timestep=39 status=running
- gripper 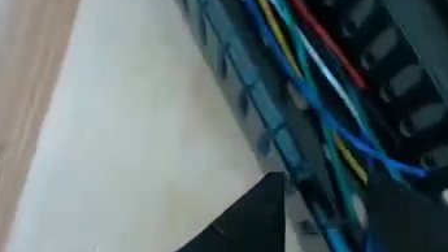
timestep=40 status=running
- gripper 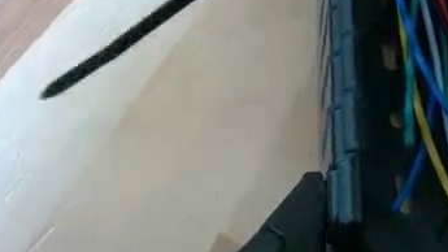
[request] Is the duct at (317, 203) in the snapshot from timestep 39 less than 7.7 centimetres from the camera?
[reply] No
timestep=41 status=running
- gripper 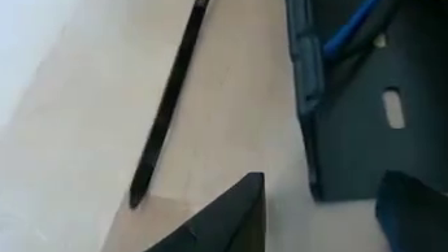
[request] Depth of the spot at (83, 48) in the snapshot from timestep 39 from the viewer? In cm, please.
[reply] 17.0 centimetres
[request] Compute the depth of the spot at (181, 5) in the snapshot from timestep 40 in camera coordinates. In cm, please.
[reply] 17.5 centimetres
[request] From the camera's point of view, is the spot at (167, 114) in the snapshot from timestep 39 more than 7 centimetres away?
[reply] Yes
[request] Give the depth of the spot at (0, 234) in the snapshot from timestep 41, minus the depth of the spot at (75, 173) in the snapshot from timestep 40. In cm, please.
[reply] -2.6 centimetres
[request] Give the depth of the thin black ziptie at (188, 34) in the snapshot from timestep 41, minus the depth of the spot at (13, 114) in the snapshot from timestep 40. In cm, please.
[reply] -2.4 centimetres
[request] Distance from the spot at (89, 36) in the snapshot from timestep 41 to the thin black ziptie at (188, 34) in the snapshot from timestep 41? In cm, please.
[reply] 3.3 centimetres
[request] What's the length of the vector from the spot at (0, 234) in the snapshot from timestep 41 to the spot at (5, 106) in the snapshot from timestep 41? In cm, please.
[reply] 4.0 centimetres
